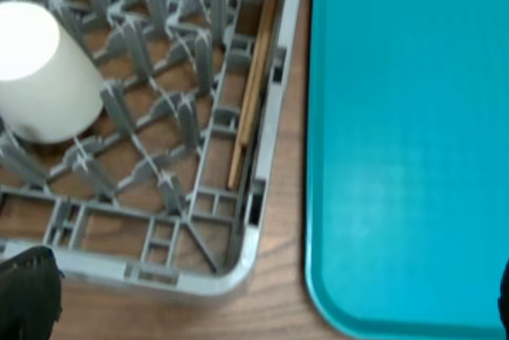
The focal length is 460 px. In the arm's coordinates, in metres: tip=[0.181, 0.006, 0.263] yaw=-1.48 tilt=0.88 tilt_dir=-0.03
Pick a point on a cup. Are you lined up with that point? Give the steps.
Cup: pixel (40, 80)
Going straight down, the gripper lands at: (236, 297)
Offset right in the picture ~ -0.127 m
Offset up in the picture ~ 0.123 m
Picture right, in the arm's axes = (cos(yaw), sin(yaw)) = (cos(-1.48), sin(-1.48)) = (0.091, -0.996)
Picture up, in the arm's axes = (-sin(yaw), cos(yaw)) = (0.996, 0.091)
Move = offset right * picture right + offset up * picture up = -0.127 * (0.091, -0.996) + 0.123 * (0.996, 0.091) = (0.111, 0.138) m
Goal = tip + move = (0.181, 0.006) + (0.111, 0.138) = (0.292, 0.144) m
Distance to move = sqrt(0.111**2 + 0.138**2) = 0.177 m
Lined up (within 0.02 m)? 0.177 >= 0.02, so no
